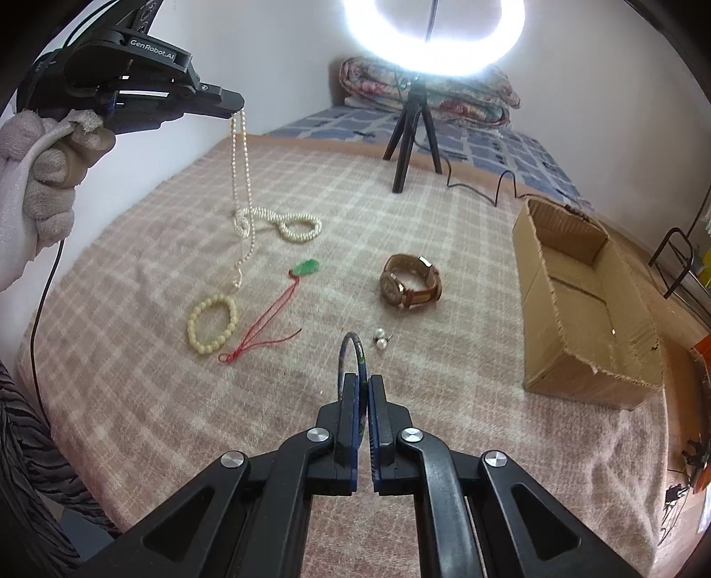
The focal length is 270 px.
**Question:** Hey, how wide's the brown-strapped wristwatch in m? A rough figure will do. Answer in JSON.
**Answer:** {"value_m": 0.06}

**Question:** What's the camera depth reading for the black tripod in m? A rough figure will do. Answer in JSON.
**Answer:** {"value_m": 0.34}

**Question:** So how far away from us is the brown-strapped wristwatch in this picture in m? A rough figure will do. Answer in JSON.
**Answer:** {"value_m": 0.25}

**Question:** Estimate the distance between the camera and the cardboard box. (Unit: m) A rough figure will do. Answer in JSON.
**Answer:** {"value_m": 0.23}

